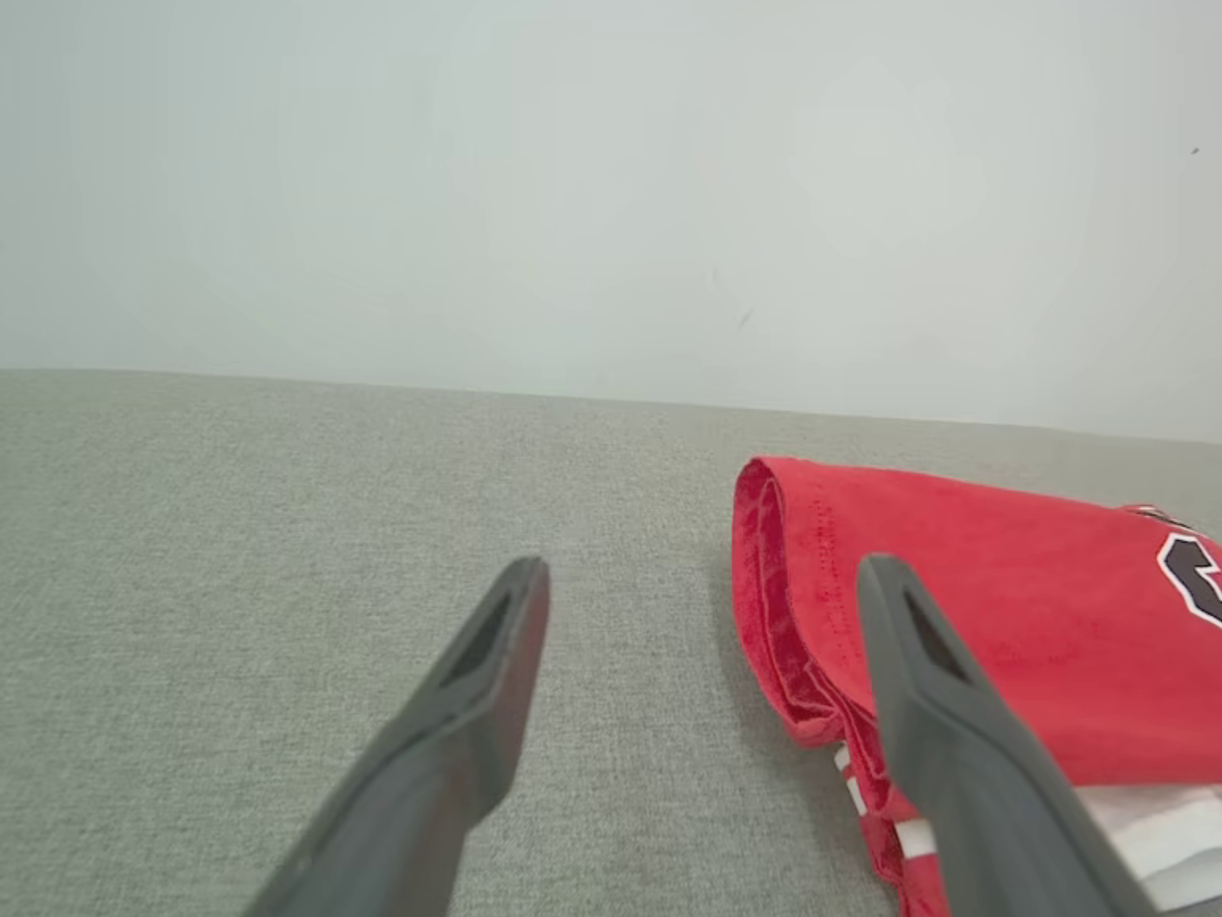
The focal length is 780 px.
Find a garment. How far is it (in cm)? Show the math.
Pixel: (1163, 674)
Edge pixels: (939, 477), (1193, 900)
Size in pixels = sqrt((1193 - 939)**2 + (900 - 477)**2) = 493 px
Actual size ~ 14.4 cm
Depth = focal length * actual size / size in pixels = 780 * 14.4 / 493 = 22.8 cm
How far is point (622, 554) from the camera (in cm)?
29.5
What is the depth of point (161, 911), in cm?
16.9
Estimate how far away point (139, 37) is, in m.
0.490
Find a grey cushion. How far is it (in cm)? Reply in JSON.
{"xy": [67, 626], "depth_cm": 23.1}
